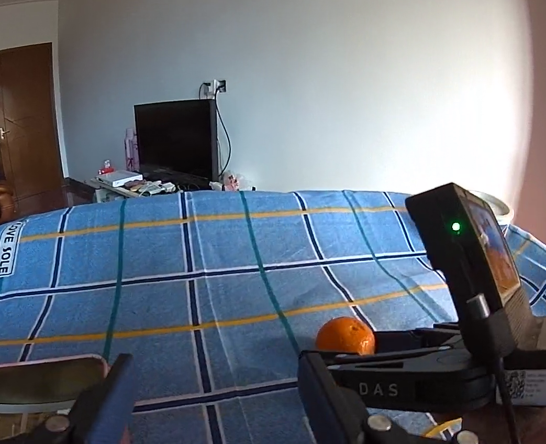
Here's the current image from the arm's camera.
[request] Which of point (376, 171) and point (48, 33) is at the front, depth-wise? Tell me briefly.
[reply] Point (376, 171) sits closer.
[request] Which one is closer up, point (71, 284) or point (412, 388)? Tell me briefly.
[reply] Point (412, 388) is closer.
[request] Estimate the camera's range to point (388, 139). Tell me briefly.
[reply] About 119 centimetres from the camera.
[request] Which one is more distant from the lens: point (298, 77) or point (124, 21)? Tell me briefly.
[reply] Point (124, 21) lies farther out.
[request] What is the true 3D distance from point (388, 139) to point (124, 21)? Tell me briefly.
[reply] Just about 222 centimetres.
